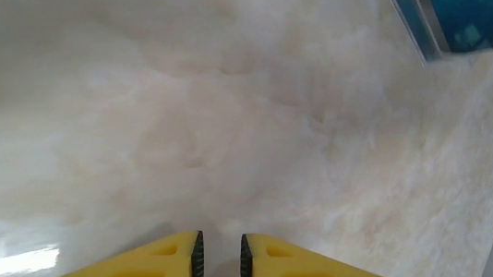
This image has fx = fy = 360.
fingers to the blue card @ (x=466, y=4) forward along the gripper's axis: 155 mm.
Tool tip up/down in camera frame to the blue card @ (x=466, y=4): Up.
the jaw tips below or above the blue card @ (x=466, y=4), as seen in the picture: Below.
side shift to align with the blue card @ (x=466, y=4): 145 mm right.
